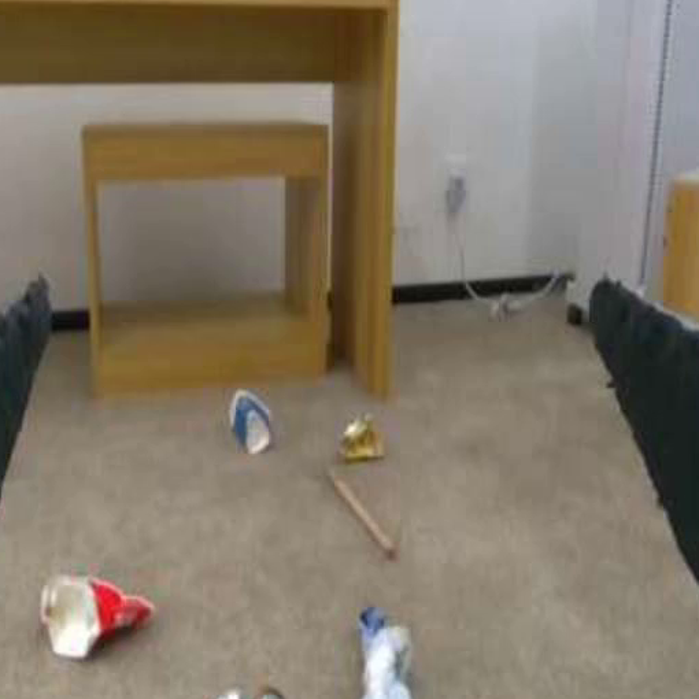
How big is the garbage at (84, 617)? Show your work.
Actual size ≈ 14.7 cm
Endpoints: (40, 617), (151, 617)
Apparent size = 151 − 40 = 111 px
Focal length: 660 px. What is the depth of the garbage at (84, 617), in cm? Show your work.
Distance from the camera = focal length × actual size / apparent size = 660 × 14.7 / 111 = 87.4 cm
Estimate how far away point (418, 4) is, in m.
2.083
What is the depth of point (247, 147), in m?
1.552
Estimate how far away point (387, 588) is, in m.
0.977
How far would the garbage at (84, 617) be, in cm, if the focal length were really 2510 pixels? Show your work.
Distance from the camera = focal length × actual size / apparent size = 2510 × 14.7 / 111 = 332.4 cm
